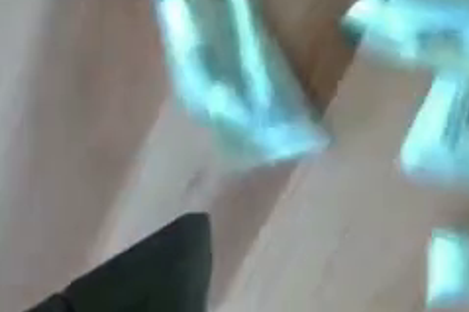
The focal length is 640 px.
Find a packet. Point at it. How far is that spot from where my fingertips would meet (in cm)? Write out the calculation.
Where the fingertips would meet: pixel (369, 252), depth ≈ 11.0 cm
Packet: pixel (238, 89), depth ≈ 18.5 cm
Ahead = object depth − fingertip depth = 18.5 − 11.0 = 7.5 cm
Right of the fingertips ≈ -3.1 cm
Down from the fingertips ≈ -3.4 cm
Total distance = √(ahead² + right² + down²) = √(7.5² + (-3.1)² + (-3.4)²) = 8.8 cm
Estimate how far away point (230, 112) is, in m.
0.19
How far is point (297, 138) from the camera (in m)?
0.19
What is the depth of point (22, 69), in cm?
18.7
